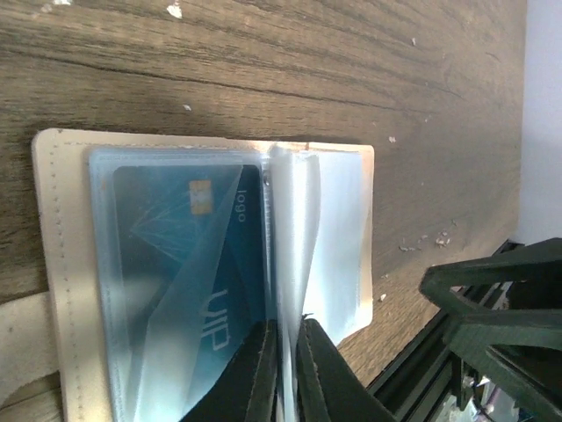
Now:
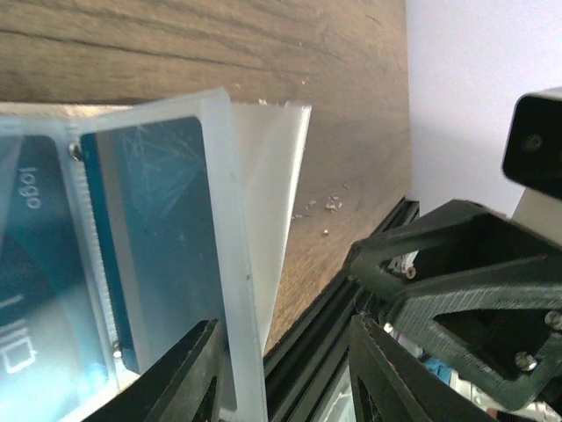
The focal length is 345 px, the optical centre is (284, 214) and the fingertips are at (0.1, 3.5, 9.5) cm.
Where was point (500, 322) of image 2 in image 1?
out of view
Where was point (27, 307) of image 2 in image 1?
[229, 300]
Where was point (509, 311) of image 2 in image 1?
out of view
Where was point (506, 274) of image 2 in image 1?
out of view
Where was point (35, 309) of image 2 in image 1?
[233, 303]
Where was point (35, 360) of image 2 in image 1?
[228, 343]
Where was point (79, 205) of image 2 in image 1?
[264, 221]
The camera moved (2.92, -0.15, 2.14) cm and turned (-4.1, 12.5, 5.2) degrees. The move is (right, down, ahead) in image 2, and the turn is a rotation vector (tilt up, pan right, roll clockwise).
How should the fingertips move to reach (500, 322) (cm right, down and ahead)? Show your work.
Match in image 1: out of view, so can't triangulate
Estimated depth ≈ 14.1 cm
Right of the camera ≈ 9.0 cm
Down from the camera ≈ 4.5 cm
Offset = (right, down, depth) - fingertips = (9.0, 4.5, 14.1) - (0.1, 3.5, 9.5) = (8.9, 1.0, 4.6) cm
Between the fingers? no
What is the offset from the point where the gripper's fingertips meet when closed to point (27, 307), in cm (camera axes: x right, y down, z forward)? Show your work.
Match in image 1: (229, 300)
Lens distortion: small
With the camera's turn undone = (229, 300) rotated by (4.1, -12.5, -5.2) degrees = (157, 287)
Shift in x = 157 - 27 = 130 px
Pixels from centre = 157 - 284 = -127 px
Depth = (focal length * move right - pixels from centre * move ahead) / shift = (345 * 2.92 - (-127) * 2.14) / 130 = (1007.4 - (-271.78)) / 130 = 1279.18 / 130 = 9.8 cm
Right of the camera = (x - centre x) * depth / focal length = (27 - 284) * 9.8 / 345 = -7.3 cm
Down from the camera = (y - centre y) * depth / focal length = (307 - 214) * 9.8 / 345 = 2.6 cm
Offset = (right, down, depth) - fingertips = (-7.3, 2.6, 9.8) - (0.1, 3.5, 9.5) = (-7.4, -0.9, 0.3) cm
Between the fingers? no
